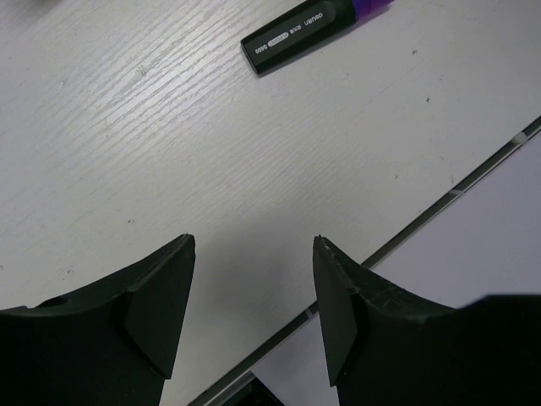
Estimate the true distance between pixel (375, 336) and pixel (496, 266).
26.8 cm

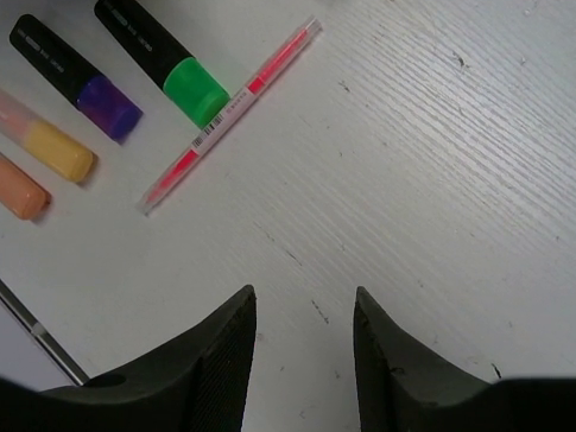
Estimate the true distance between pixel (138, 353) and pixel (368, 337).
23.5 cm

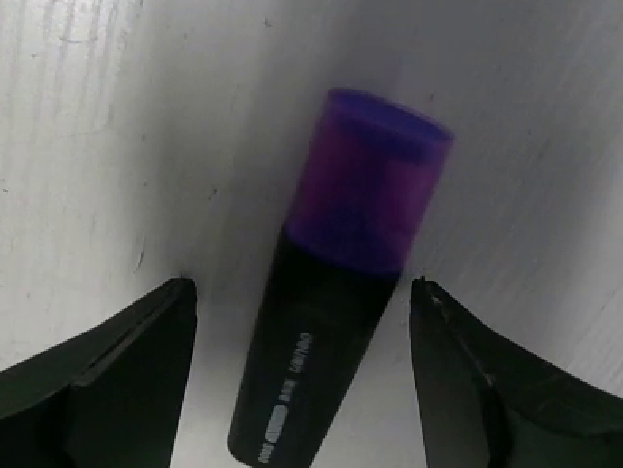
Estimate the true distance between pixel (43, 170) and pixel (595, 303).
13.5 cm

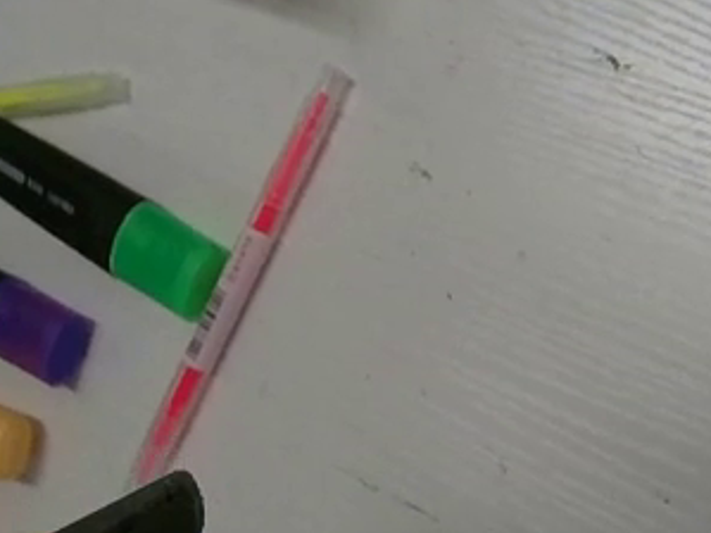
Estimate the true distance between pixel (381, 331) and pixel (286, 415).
4.2 cm

